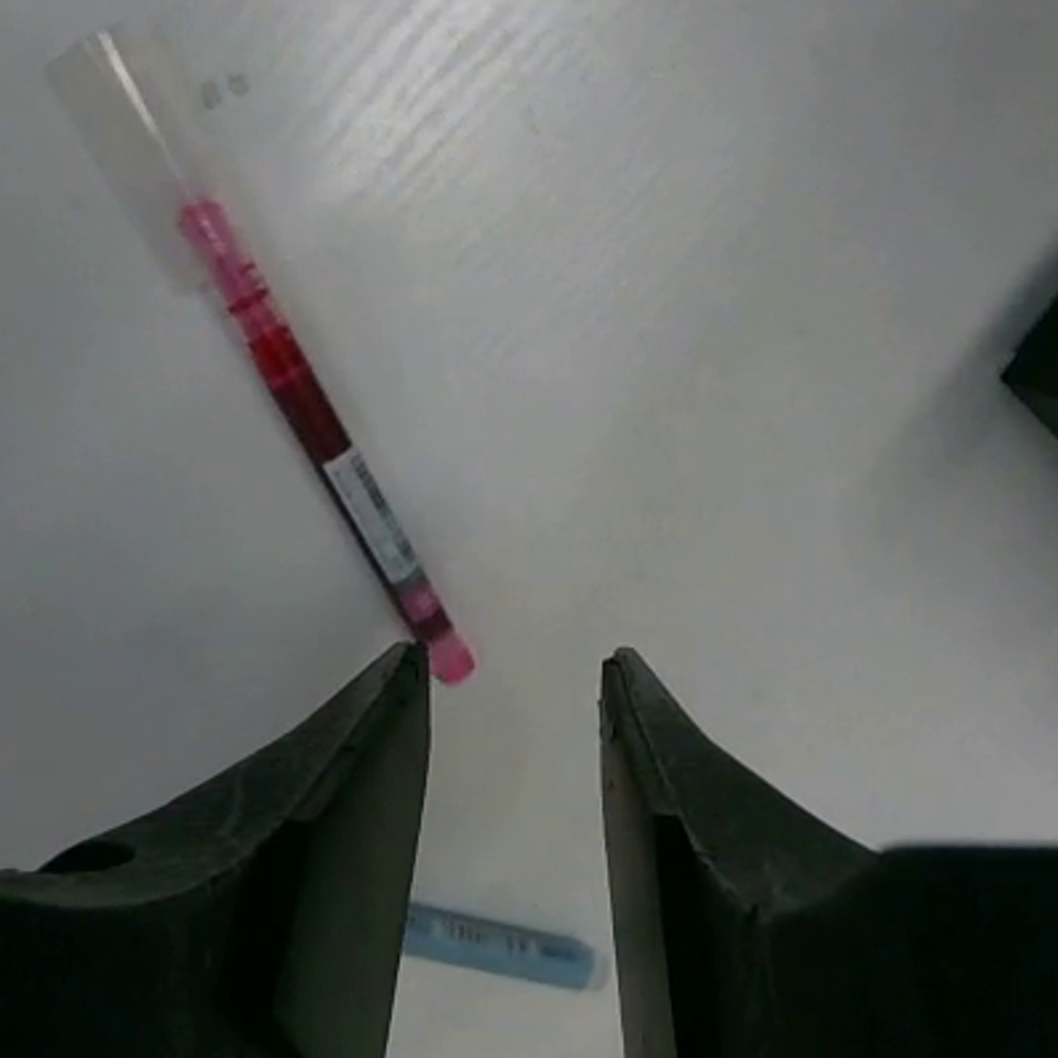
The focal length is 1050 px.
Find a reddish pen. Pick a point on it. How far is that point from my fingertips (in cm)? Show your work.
Where the fingertips would meet: pixel (509, 668), depth ≈ 14.9 cm
Reddish pen: pixel (129, 94), depth ≈ 18.1 cm
Ahead = object depth - fingertip depth = 18.1 - 14.9 = 3.2 cm
Right of the fingertips ≈ -6.8 cm
Down from the fingertips ≈ -9.6 cm
Distance = √(ahead² + right² + down²) = √(3.2² + (-6.8)² + (-9.6)²) = 12.2 cm
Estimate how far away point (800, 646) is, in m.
0.26
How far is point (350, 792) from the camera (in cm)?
9.2
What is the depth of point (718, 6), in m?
0.20
